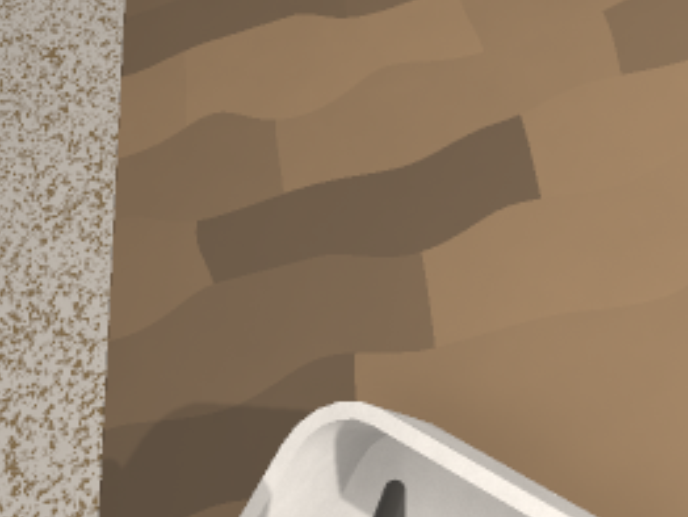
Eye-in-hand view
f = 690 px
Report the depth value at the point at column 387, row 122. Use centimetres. 39.0
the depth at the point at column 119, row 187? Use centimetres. 44.8
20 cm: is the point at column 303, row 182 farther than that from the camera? yes
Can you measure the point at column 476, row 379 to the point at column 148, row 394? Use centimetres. 16.8
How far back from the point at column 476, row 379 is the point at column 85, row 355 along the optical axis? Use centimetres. 120.6
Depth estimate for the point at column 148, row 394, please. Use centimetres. 39.4
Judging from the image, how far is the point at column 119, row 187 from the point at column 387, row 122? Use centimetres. 16.2
